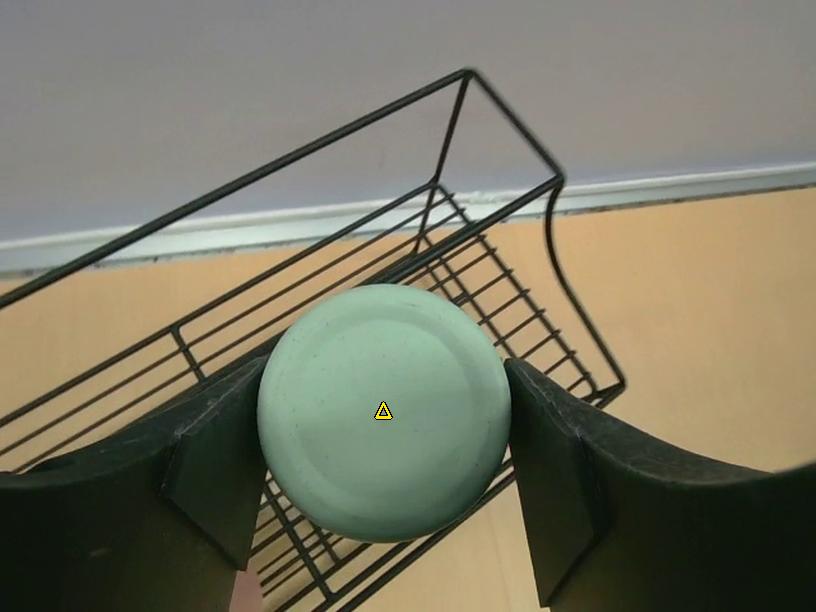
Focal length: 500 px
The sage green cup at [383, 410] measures 2.4 inches across.
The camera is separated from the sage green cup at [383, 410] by 4.6 inches.
